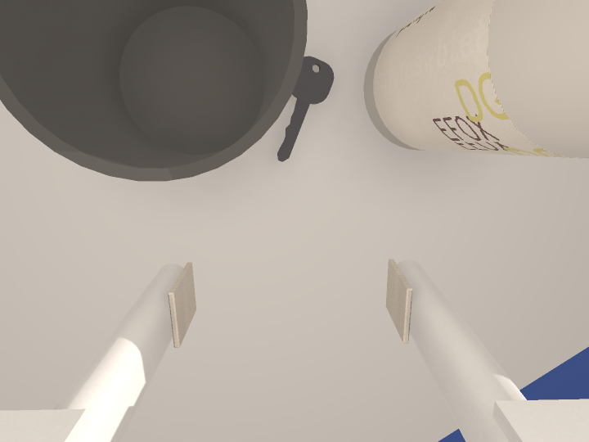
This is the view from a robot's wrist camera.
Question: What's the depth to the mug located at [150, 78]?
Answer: 18.4 cm

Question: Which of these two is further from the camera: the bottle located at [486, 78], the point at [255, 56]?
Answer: the point at [255, 56]

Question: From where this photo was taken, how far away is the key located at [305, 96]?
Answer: 19.5 cm

